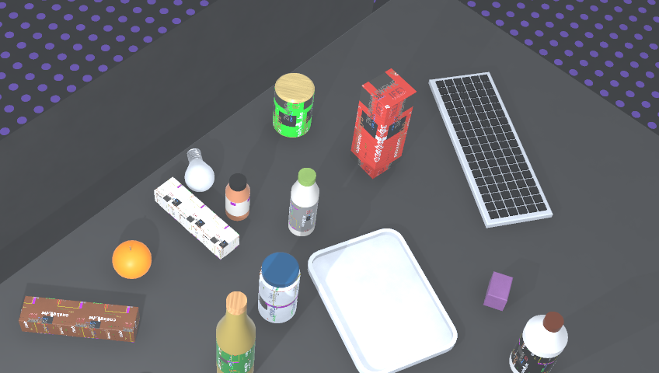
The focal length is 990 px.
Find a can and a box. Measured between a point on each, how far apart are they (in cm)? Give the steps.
Can: pixel (293, 105), depth ~ 182.5 cm
Box: pixel (381, 122), depth ~ 173.7 cm
Offset in the image plane ~ 16.2 cm
Depth offset = 182.5 - 173.7 = 8.8 cm
Distance = sqrt(offset in the image plane**2 + depth offset**2) = sqrt(16.2**2 + 8.8**2) = 18.4 cm
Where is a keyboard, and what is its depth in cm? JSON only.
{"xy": [489, 150], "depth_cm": 191.1}
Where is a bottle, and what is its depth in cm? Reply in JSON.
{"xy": [237, 197], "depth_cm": 173.0}
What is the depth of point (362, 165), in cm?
187.2
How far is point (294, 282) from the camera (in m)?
1.58
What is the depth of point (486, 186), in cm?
186.2
